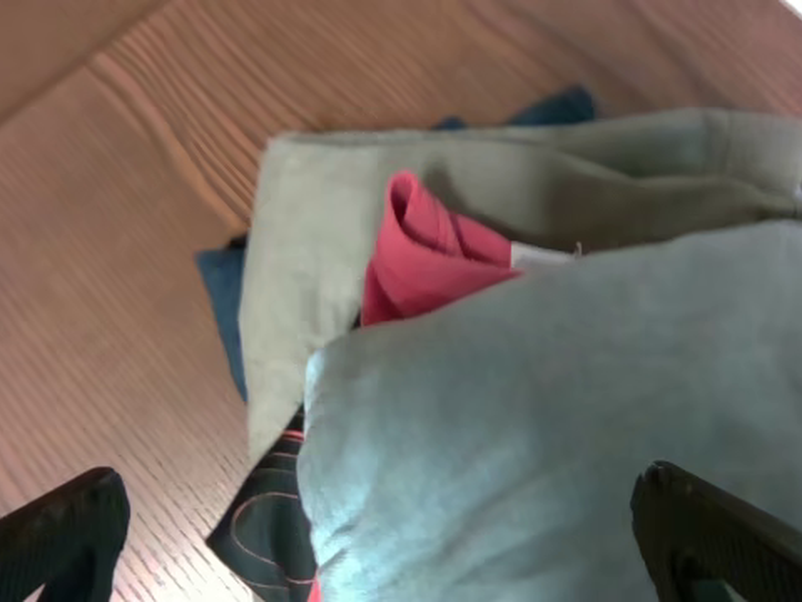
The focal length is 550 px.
The remaining forward travel before the fingers are even with the blue fabric @ 565,109 is 26.9 cm.
Getting the TCP in line with the blue fabric @ 565,109 takes 10.9 cm right and 3.3 cm up.
